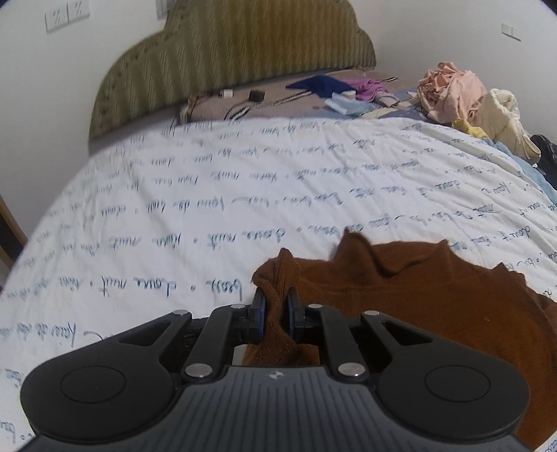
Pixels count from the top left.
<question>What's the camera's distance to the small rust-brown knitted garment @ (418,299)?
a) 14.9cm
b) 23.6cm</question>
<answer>b</answer>
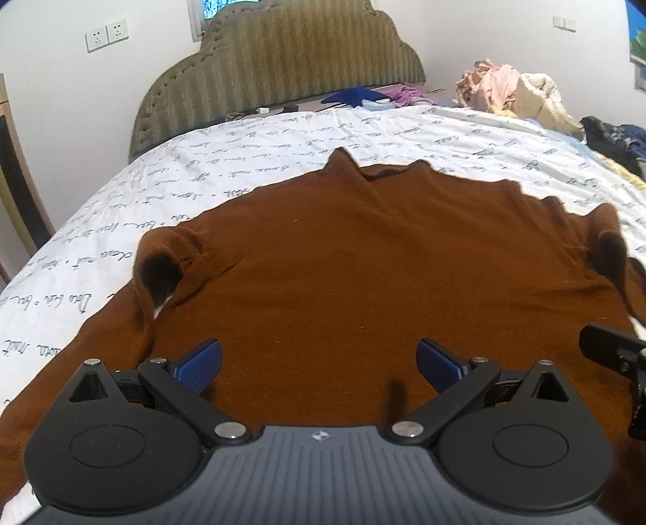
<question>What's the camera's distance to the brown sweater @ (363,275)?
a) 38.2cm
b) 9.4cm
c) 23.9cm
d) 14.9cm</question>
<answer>c</answer>
